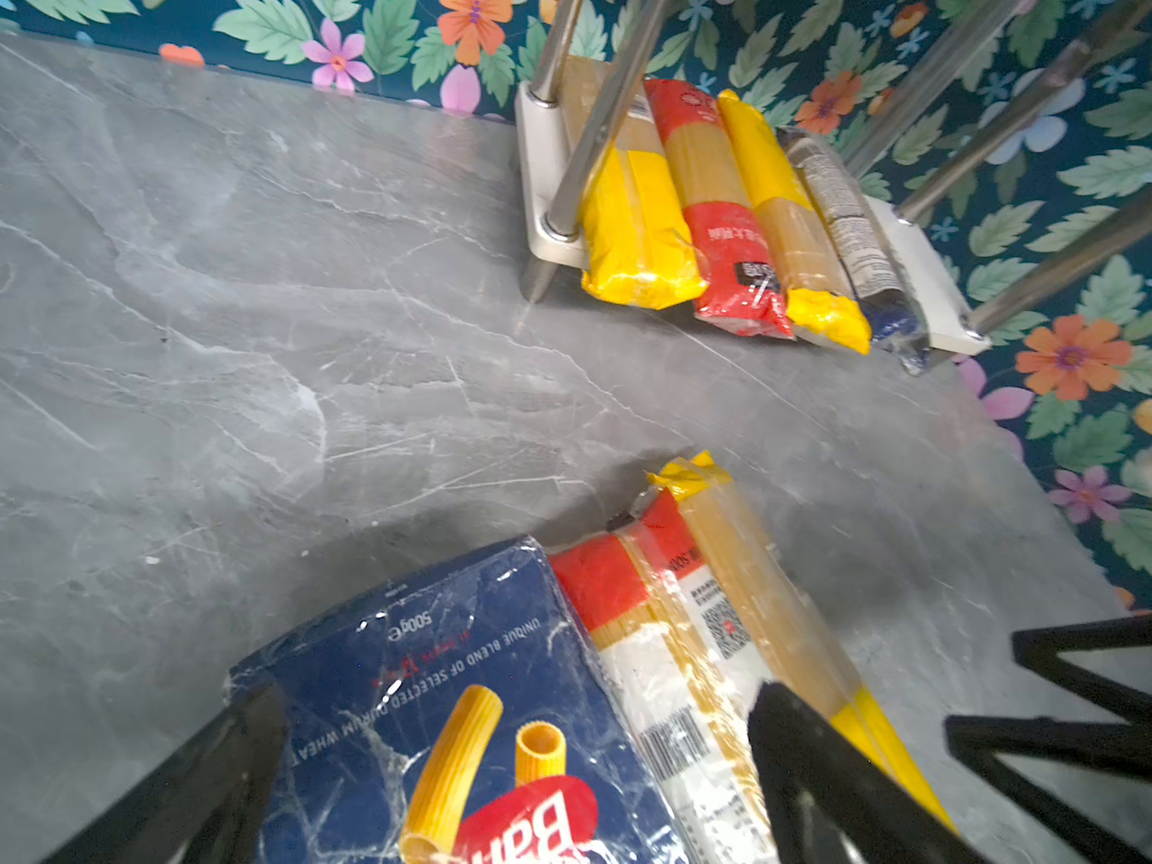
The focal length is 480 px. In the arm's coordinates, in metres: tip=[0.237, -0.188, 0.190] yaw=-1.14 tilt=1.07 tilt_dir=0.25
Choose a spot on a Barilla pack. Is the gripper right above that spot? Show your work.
Barilla pack: pixel (460, 751)
Going straight down, the gripper lands at: (431, 738)
Gap right in the picture ≈ 0.011 m
Gap up in the picture ≈ -0.004 m
Picture right, in the arm's axes = (cos(yaw), sin(yaw)) = (cos(-1.14), sin(-1.14)) = (0.418, -0.909)
Picture up, in the arm's axes = (-sin(yaw), cos(yaw)) = (0.909, 0.418)
Move = gap right × picture right + gap up × picture up = 0.011 × (0.418, -0.909) + (-0.004) × (0.909, 0.418) = (0.001, -0.012) m
Goal = tip + move = (0.237, -0.188) + (0.001, -0.012) = (0.238, -0.200) m
Length of the move = √(0.001² + (-0.012)²) = 0.012 m
Lined up (within 0.02 m)? 0.012 < 0.02, so yes
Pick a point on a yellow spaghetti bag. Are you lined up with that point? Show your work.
Yellow spaghetti bag: pixel (825, 313)
Going straight down, the gripper lands at: (431, 738)
Gap right in the picture ≈ 0.266 m
Gap up in the picture ≈ 0.264 m
Picture right, in the arm's axes = (cos(yaw), sin(yaw)) = (cos(-1.14), sin(-1.14)) = (0.418, -0.909)
Picture up, in the arm's axes = (-sin(yaw), cos(yaw)) = (0.909, 0.418)
Move = gap right × picture right + gap up × picture up = 0.266 × (0.418, -0.909) + 0.264 × (0.909, 0.418) = (0.351, -0.131) m
Goal = tip + move = (0.237, -0.188) + (0.351, -0.131) = (0.588, -0.319) m
Length of the move = √(0.351² + (-0.131)²) = 0.375 m
Lined up (within 0.02 m)? 0.375 ≥ 0.02, so no
